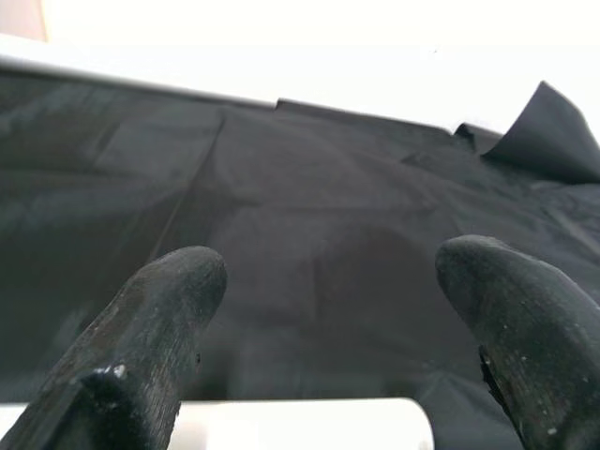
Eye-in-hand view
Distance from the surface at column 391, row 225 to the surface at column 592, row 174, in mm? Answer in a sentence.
The straight-line distance between the surface at column 592, row 174 and the surface at column 391, row 225 is 330 millimeters.

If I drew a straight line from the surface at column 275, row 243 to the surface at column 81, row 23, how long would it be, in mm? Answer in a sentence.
A straight line from the surface at column 275, row 243 to the surface at column 81, row 23 would be 461 millimeters long.

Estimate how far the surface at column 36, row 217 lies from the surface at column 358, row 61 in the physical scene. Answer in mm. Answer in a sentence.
The vector from the surface at column 358, row 61 to the surface at column 36, row 217 has a length of 459 millimeters.

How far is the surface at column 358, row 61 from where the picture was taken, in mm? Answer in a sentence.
The image puts the surface at column 358, row 61 at a depth of 543 millimeters.

